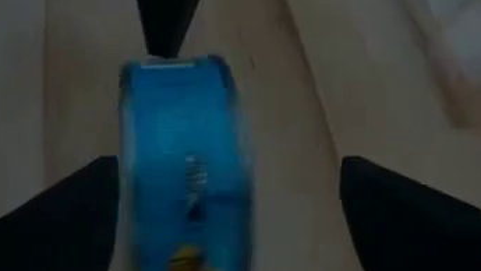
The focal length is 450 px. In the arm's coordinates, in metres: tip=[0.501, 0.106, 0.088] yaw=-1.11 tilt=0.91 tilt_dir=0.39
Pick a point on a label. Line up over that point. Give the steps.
Label: pixel (179, 187)
Going straight down, the gripper lands at: (225, 191)
Offset right in the picture: about -0.013 m
Offset up in the picture: about 0.001 m
Picture right, in the arm's axes = (cos(yaw), sin(yaw)) = (cos(-1.11), sin(-1.11)) = (0.445, -0.896)
Picture up, in the arm's axes = (-sin(yaw), cos(yaw)) = (0.896, 0.445)
Move = offset right * picture right + offset up * picture up = -0.013 * (0.445, -0.896) + 0.001 * (0.896, 0.445) = (-0.005, 0.012) m
New position = tip + move = (0.501, 0.106) + (-0.005, 0.012) = (0.496, 0.118) m
Length of the move = sqrt((-0.005)^2 + 0.012^2) = 0.013 m
Lined up before the move (within 0.02 m)? 0.013 < 0.02, so yes
